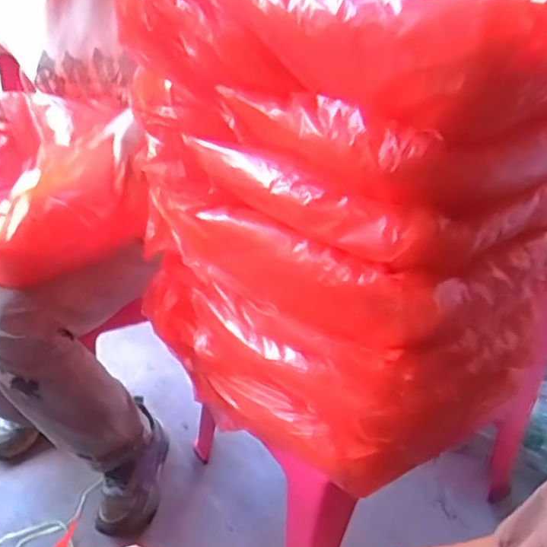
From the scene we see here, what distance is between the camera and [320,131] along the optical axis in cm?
52.3

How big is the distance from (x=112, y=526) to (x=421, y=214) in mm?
736

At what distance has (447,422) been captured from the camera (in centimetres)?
68.0

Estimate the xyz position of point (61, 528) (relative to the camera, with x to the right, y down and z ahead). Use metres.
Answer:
(-0.382, 0.458, 0.963)

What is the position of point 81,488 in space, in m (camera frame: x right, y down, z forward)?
(-0.357, 0.400, 1.014)

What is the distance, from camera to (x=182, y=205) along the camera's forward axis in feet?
2.142

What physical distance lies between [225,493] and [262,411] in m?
0.444

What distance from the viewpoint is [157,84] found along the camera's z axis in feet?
2.113

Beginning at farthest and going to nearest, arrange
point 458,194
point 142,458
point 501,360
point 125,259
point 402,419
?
point 142,458, point 125,259, point 501,360, point 402,419, point 458,194

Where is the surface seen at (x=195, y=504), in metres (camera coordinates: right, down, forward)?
(-0.144, 0.428, 1.032)

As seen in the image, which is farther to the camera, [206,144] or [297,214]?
[206,144]

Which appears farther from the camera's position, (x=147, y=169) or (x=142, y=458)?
(x=142, y=458)

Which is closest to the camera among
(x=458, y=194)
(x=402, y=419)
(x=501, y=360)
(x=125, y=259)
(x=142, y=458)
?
(x=458, y=194)

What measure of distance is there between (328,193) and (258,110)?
0.346 feet

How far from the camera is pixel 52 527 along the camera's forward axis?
961 mm

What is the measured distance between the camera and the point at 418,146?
1.580 ft

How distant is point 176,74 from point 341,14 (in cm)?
19.0

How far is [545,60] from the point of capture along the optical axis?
490mm

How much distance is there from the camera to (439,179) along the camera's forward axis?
1.683 ft

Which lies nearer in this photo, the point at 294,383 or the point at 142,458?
the point at 294,383

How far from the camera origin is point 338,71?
19.84 inches

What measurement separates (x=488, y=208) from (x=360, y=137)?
138 mm

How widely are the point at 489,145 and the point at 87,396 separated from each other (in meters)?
0.638
